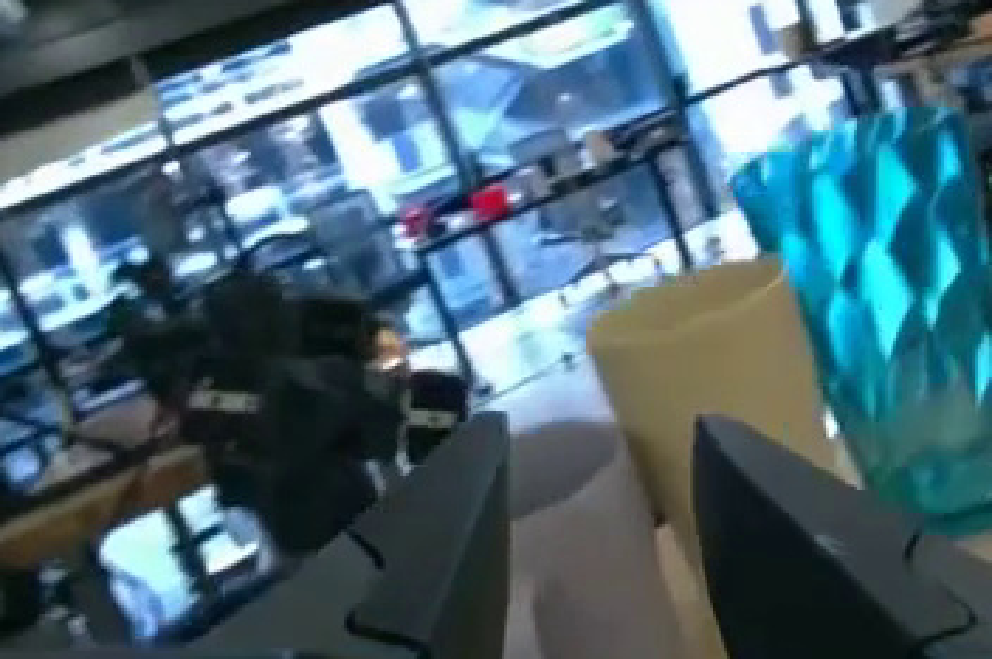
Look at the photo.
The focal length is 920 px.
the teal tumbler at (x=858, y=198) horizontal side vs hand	Right.
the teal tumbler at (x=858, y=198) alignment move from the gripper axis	Right by 0.101 metres; down by 0.025 metres.
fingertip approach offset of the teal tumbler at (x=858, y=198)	0.217 metres.
